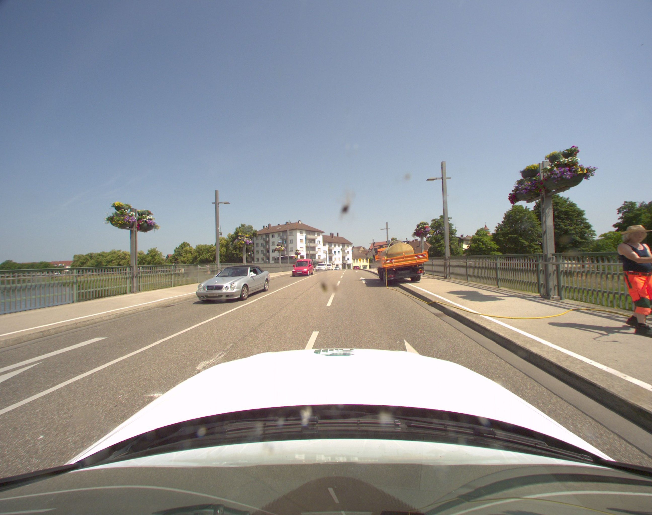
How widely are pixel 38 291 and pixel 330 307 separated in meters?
9.64

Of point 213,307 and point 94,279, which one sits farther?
point 94,279

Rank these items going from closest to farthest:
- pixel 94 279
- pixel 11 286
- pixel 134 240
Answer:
pixel 11 286
pixel 94 279
pixel 134 240

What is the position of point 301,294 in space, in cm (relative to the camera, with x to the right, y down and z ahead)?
(-126, 162, 1050)

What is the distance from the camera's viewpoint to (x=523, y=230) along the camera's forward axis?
5860 cm

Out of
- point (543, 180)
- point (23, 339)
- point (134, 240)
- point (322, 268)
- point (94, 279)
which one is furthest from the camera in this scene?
point (322, 268)

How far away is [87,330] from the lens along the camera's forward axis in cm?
591

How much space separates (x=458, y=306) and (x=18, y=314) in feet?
42.0

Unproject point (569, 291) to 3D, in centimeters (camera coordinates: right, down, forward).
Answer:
(637, 92, 650)

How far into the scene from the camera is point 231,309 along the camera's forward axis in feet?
25.4

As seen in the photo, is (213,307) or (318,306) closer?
(318,306)

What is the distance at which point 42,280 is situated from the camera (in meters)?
8.12

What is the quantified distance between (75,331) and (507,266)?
43.2 feet

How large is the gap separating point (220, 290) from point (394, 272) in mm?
8865

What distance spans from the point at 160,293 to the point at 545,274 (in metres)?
14.9

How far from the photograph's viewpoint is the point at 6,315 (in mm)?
7135

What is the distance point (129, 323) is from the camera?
6404 mm

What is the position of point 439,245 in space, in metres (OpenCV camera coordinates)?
(24.81, -2.32, 55.82)

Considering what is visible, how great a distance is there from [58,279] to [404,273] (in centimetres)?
1419

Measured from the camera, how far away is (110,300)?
964 centimetres

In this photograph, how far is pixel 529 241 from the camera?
179 ft

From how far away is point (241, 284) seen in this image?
9639 millimetres

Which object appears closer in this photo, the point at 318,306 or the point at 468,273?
the point at 318,306
